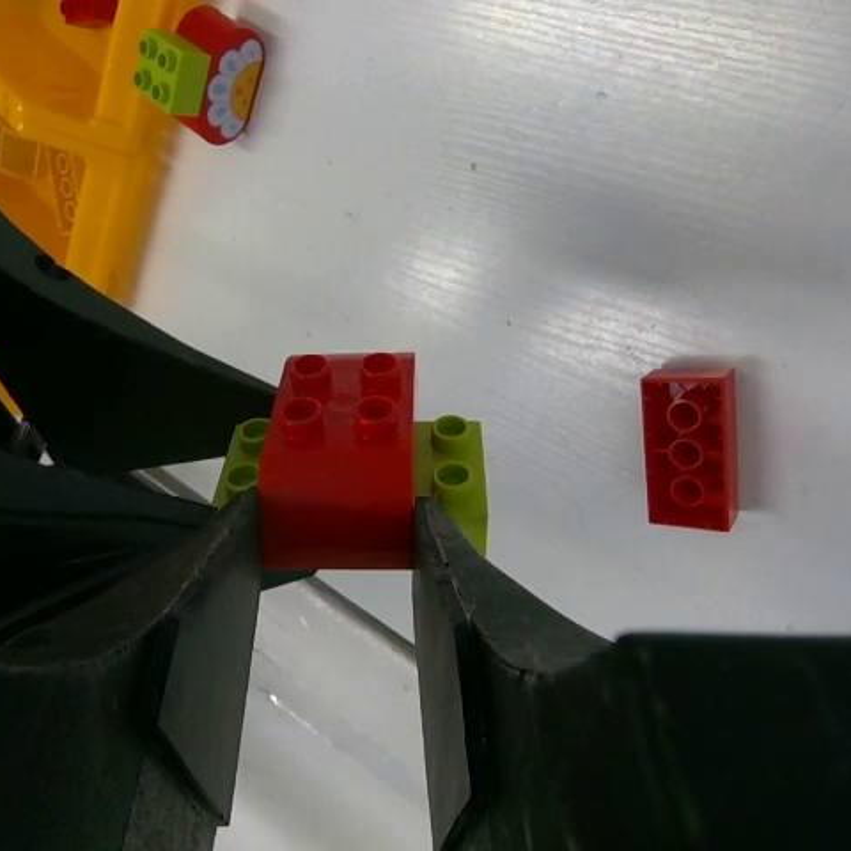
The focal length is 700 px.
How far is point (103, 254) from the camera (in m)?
0.47
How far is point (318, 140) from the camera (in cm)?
37.3
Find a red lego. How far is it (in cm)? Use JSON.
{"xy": [339, 470], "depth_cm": 14.2}
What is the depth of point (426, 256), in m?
0.35
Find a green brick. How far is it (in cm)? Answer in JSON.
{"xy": [174, 66], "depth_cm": 34.4}
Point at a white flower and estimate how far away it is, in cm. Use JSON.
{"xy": [240, 66], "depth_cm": 37.0}
